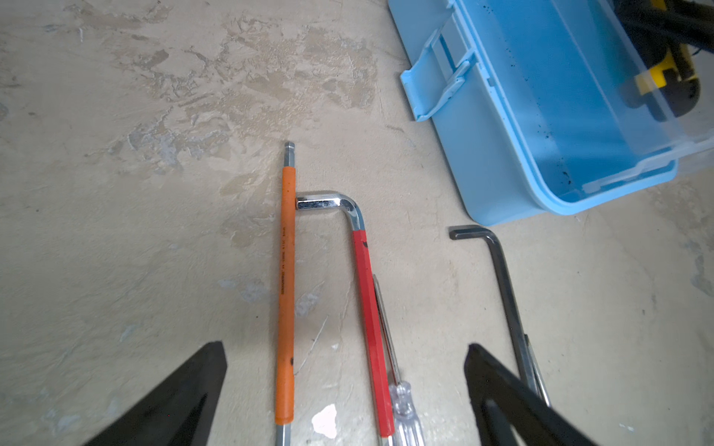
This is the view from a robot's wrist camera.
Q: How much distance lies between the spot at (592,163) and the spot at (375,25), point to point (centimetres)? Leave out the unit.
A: 25.1
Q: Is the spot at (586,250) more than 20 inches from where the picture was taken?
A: Nope
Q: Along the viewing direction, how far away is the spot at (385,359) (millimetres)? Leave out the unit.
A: 177
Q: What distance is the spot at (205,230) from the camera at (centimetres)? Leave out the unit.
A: 17.6
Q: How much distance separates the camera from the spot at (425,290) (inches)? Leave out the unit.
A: 7.8
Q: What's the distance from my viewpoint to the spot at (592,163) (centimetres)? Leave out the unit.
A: 24.1
